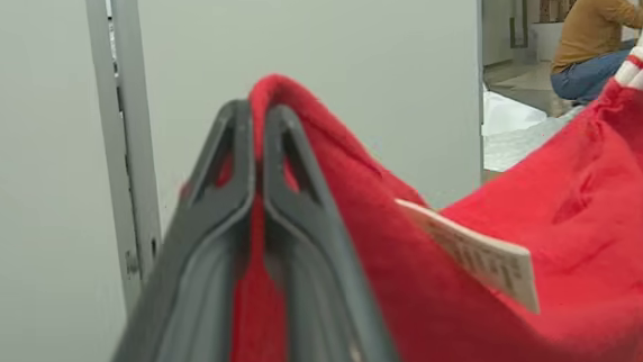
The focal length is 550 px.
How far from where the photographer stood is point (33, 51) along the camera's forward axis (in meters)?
0.554

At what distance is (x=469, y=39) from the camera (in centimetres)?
119.5

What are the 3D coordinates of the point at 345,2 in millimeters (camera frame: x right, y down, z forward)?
(41, -296, 893)

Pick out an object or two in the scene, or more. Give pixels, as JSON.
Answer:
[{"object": "seated person", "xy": [599, 32]}]

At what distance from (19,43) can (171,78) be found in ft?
0.636

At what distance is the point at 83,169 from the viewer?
25.07 inches

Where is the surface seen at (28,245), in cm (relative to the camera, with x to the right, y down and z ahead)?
(-33.8, 7.8, 60.7)

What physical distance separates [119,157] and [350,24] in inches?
18.12

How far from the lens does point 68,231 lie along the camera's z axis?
63.7 cm

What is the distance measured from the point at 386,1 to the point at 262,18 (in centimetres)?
29.9

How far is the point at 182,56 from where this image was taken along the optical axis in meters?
0.682

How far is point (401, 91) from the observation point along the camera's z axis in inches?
42.07

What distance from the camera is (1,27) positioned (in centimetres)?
52.0

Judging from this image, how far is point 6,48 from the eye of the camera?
53.0cm
